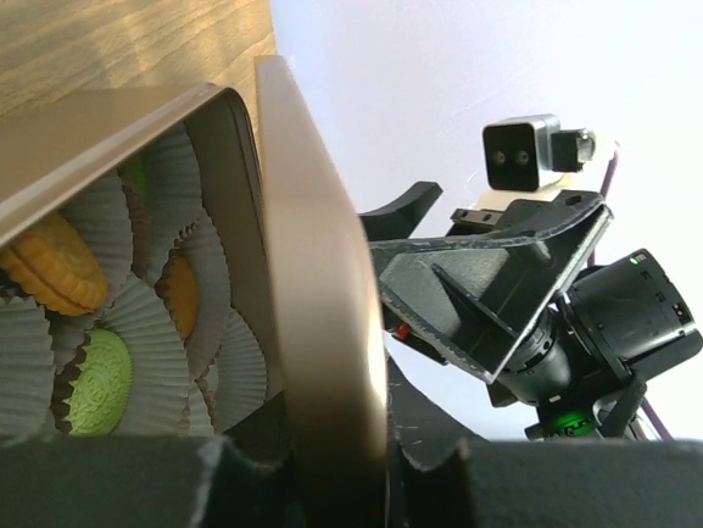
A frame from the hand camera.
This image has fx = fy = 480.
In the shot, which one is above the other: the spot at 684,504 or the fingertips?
the fingertips
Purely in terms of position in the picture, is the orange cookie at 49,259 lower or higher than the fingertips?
higher
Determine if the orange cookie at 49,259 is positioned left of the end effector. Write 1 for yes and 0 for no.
1
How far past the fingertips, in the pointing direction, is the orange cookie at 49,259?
around 0.6 cm
